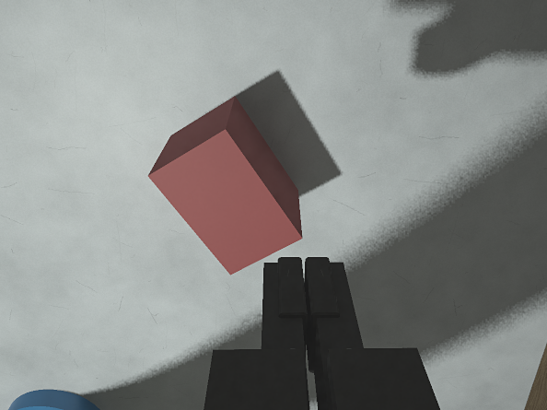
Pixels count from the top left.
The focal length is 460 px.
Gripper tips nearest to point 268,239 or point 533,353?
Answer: If you compare point 268,239 and point 533,353, the one nearest the gripper jaws is point 268,239.
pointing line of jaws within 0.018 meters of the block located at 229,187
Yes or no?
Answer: no
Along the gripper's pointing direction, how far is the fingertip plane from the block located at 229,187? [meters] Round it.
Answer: In the pointing direction, the distance still to close between the jaws and the block located at 229,187 is 0.10 meters.
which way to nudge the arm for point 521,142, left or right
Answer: To bring the tool in line with point 521,142, nudge it right.
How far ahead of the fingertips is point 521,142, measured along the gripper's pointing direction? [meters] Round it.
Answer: Moving straight along its axis, the tool tip reaches the level of point 521,142 after 0.16 meters.
